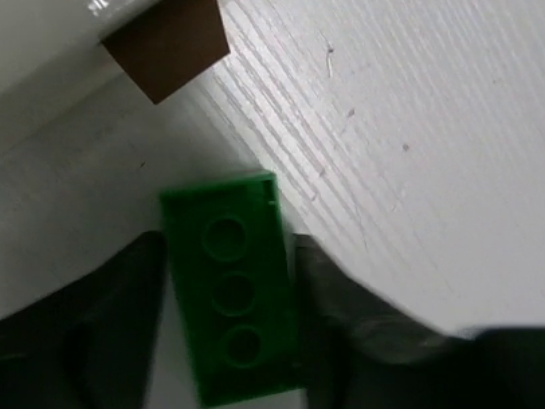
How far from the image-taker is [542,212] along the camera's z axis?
17.4 cm

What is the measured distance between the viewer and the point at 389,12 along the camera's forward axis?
15.1 centimetres

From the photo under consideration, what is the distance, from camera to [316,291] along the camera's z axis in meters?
0.101

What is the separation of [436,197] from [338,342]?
0.328 ft

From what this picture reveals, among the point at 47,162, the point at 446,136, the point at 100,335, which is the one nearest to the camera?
the point at 100,335

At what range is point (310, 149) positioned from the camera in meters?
0.154

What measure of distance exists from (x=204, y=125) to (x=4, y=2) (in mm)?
82

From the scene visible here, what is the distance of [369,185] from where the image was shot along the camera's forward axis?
0.160 metres

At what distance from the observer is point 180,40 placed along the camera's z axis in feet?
0.308

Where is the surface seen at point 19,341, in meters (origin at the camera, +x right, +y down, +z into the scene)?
(-0.035, 0.019, 0.072)

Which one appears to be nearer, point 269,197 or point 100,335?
point 100,335

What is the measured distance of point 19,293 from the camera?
0.478 ft

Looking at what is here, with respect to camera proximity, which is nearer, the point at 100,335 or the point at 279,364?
the point at 100,335

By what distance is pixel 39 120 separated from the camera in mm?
138

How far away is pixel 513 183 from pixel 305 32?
0.082 meters

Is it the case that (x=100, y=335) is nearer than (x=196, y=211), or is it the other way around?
(x=100, y=335)

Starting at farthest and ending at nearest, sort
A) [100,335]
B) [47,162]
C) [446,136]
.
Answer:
[446,136] → [47,162] → [100,335]

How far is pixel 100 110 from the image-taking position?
140mm

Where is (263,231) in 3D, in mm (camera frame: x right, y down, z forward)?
(-3, 7, 146)

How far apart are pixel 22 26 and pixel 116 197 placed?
0.082 meters

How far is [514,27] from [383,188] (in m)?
0.063

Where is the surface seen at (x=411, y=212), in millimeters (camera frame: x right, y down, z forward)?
(43, 2, 165)

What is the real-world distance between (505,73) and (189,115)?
97 mm
